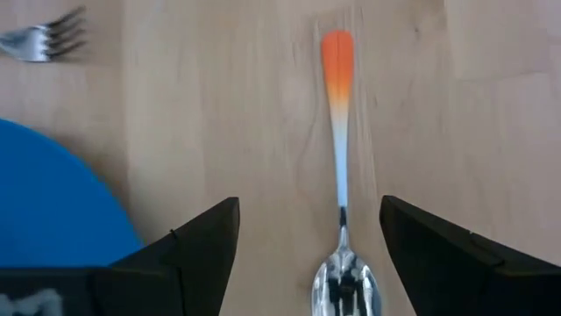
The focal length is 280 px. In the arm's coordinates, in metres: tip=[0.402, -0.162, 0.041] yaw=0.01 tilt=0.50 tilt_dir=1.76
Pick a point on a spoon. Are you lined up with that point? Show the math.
Spoon: at (340, 175)
Where the gripper would land: (310, 203)
Error right in the picture ≈ 0.017 m
Error up in the picture ≈ 0.015 m
Picture right, in the arm's axes = (cos(yaw), sin(yaw)) = (cos(0.01), sin(0.01)) = (1.000, 0.010)
Picture up, in the arm's axes = (-sin(yaw), cos(yaw)) = (-0.010, 1.000)
Move = error right × picture right + error up × picture up = 0.017 × (1.000, 0.010) + 0.015 × (-0.010, 1.000) = (0.017, 0.015) m
Goal = tip + move = (0.402, -0.162) + (0.017, 0.015) = (0.419, -0.147) m
Distance to move = √(0.017² + 0.015²) = 0.023 m
Lined up (within 0.02 m)? 0.023 ≥ 0.02, so no
